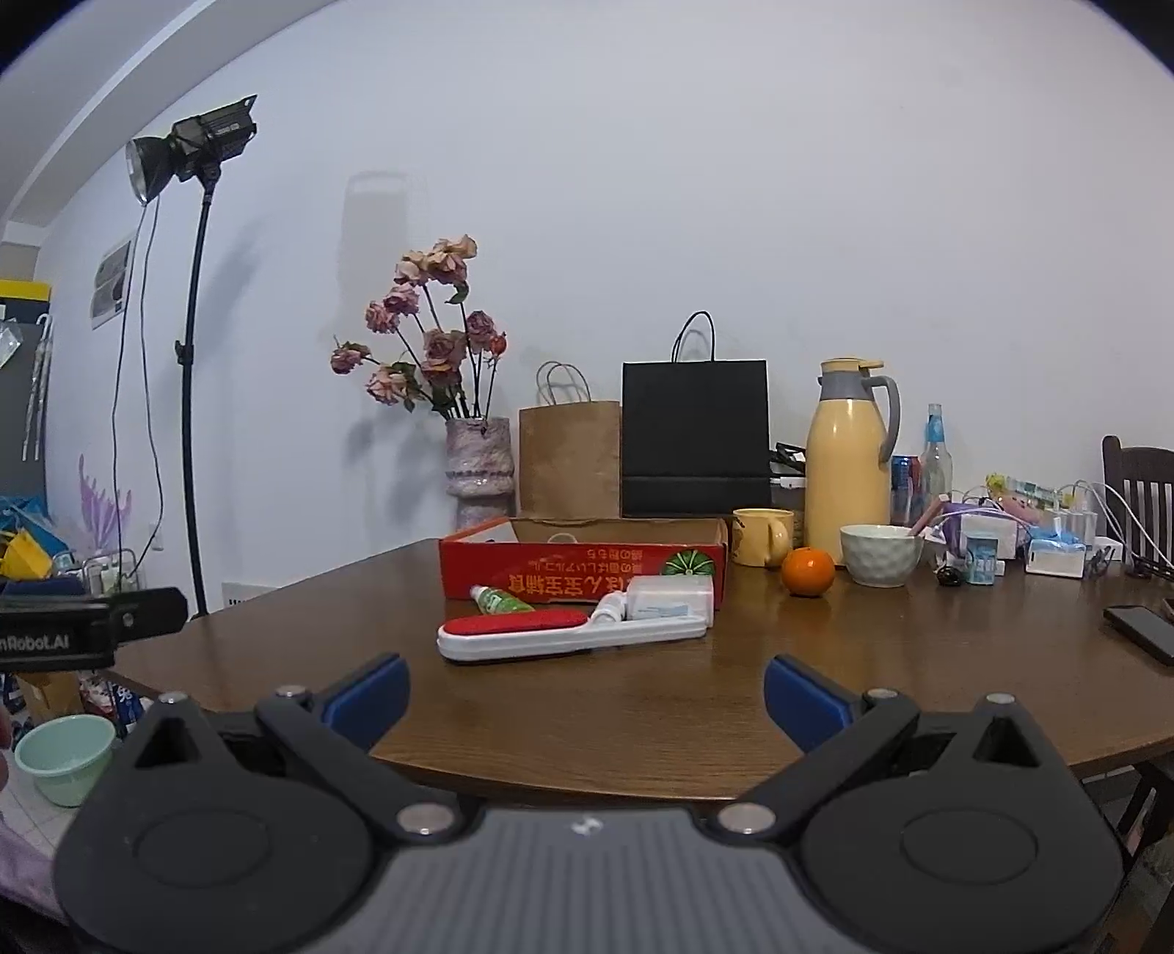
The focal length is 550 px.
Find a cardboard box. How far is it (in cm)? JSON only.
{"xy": [548, 561], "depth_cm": 60.3}
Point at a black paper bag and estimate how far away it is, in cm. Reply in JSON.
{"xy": [695, 432], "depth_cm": 90.7}
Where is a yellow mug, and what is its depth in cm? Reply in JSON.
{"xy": [764, 531], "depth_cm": 76.9}
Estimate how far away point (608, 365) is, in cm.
103.5
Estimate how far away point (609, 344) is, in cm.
102.9
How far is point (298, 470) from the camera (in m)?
1.241
